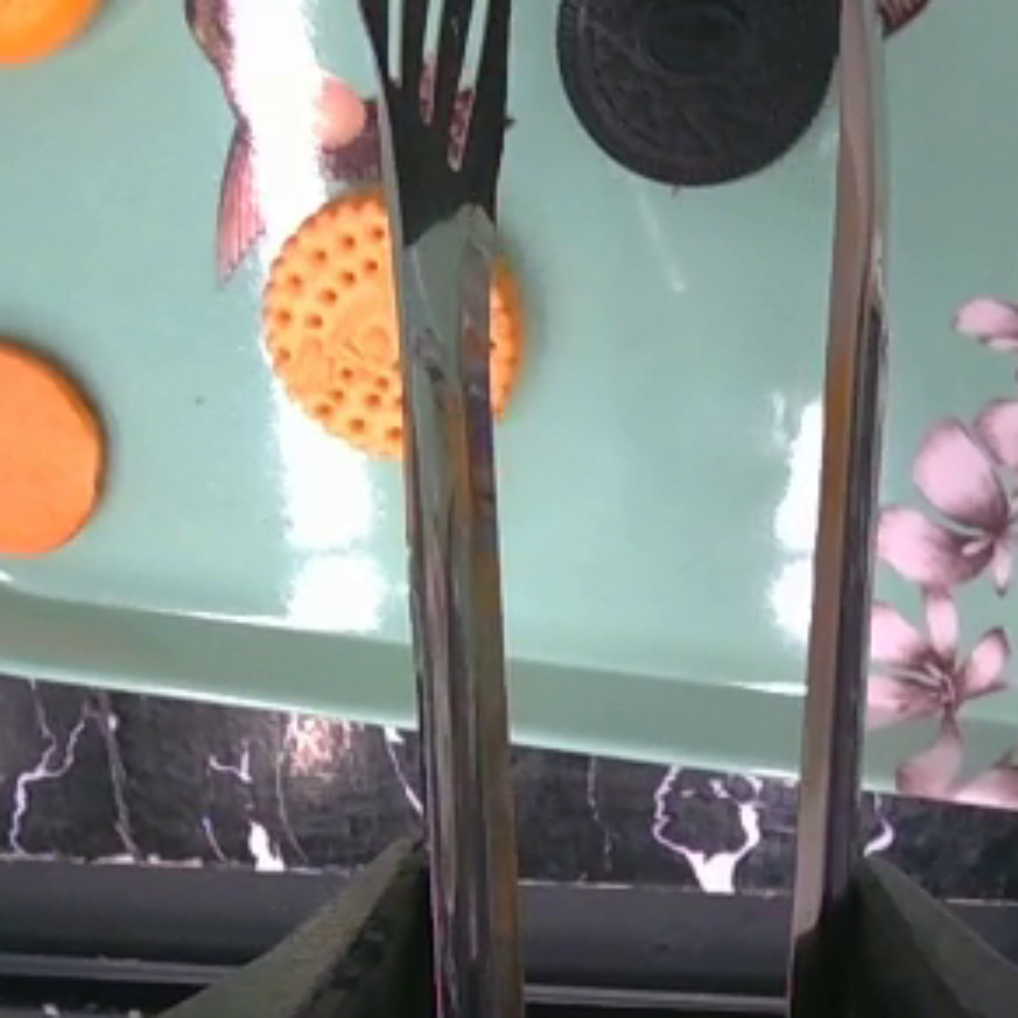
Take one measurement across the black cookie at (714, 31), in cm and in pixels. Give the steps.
Physical size ≈ 4.5 cm
Endpoints: (557, 31), (837, 31)
Size in pixels = 837 − 557 = 280 px
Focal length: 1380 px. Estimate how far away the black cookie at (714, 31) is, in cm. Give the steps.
Distance = focal length × physical size / size in pixels = 1380 × 4.5 / 280 = 22.2 cm
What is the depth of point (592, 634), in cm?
28.4
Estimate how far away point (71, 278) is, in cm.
26.0
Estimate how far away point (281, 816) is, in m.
0.315
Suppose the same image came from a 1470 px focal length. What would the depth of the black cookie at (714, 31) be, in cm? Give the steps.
Distance = focal length × physical size / size in pixels = 1470 × 4.5 / 280 = 23.6 cm
